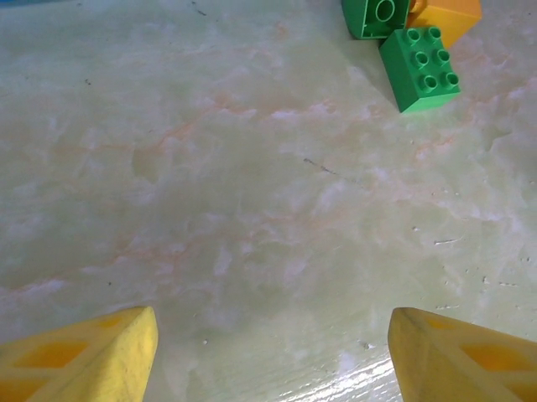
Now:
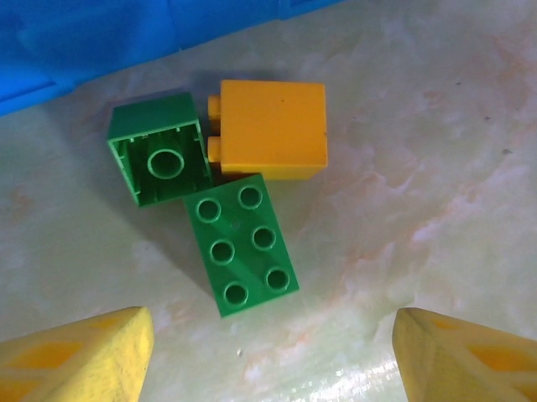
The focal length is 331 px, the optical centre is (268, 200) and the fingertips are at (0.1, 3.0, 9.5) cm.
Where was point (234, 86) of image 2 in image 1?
out of view
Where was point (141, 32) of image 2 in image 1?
out of view
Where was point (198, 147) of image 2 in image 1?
[406, 2]
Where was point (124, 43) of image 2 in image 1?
out of view
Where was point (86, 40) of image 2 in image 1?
out of view
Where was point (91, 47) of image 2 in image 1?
out of view
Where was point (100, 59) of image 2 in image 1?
out of view
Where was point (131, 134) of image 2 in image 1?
out of view
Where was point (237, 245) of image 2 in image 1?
[429, 57]
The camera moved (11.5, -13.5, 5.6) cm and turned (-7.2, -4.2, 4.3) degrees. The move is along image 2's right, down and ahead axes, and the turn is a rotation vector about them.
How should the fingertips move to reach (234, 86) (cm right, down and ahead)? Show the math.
In image 1: out of view, so can't triangulate
Depth by eye ~ 11.8 cm
Right of the camera = (x - centre x) * depth / focal length = (234 - 268) * 11.8 / 331 = -1.2 cm
Down from the camera = (y - centre y) * depth / focal length = (86 - 200) * 11.8 / 331 = -4.1 cm
Offset = (right, down, depth) - fingertips = (-1.2, -4.1, 11.8) - (0.1, 3.0, 9.5) = (-1.3, -7.1, 2.3) cm
Would the fingertips close on that exact spot? no
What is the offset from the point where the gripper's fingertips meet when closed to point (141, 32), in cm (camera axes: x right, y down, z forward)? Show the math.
In image 1: out of view, so can't triangulate
Depth by eye ~ 10.6 cm
Right of the camera = (x - centre x) * depth / focal length = (141 - 268) * 10.6 / 331 = -4.1 cm
Down from the camera = (y - centre y) * depth / focal length = (32 - 200) * 10.6 / 331 = -5.4 cm
Offset = (right, down, depth) - fingertips = (-4.1, -5.4, 10.6) - (0.1, 3.0, 9.5) = (-4.2, -8.4, 1.1) cm
Would the fingertips close on that exact spot? no
